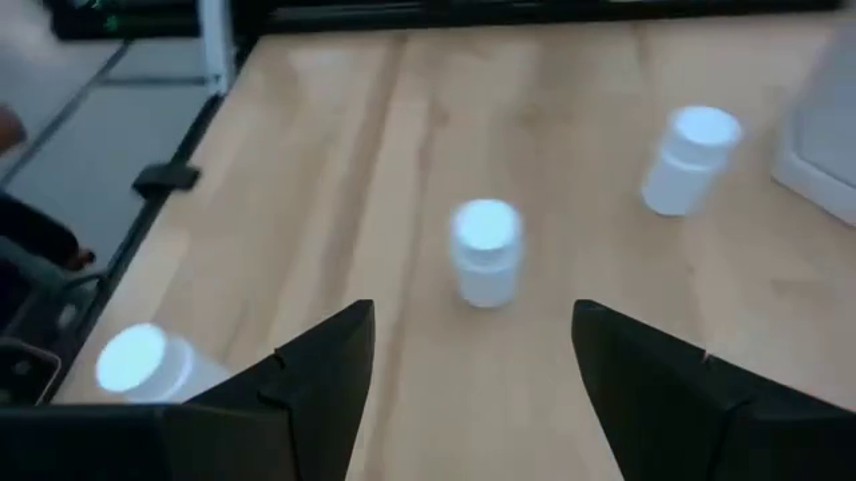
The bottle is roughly 1.7 inches across.
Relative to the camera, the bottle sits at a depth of 9.3 inches.
